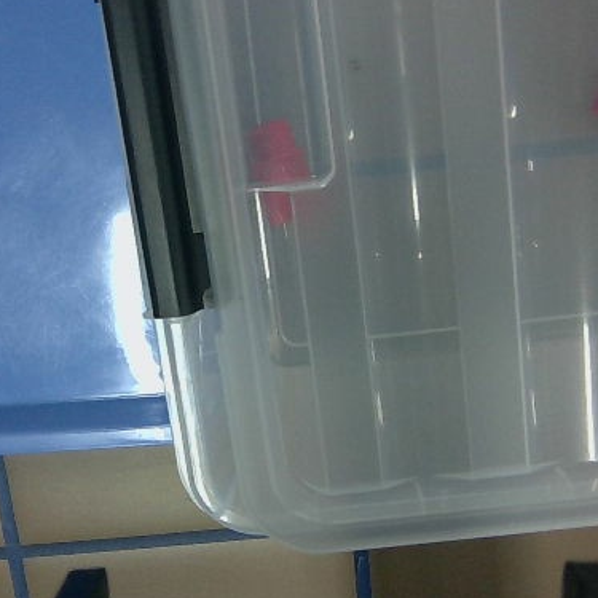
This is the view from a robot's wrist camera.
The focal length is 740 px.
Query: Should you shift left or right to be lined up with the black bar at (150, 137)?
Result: left
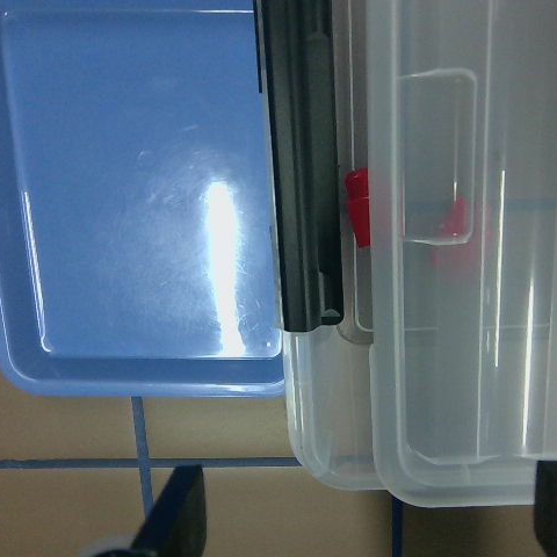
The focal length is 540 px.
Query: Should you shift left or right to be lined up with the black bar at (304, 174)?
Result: left
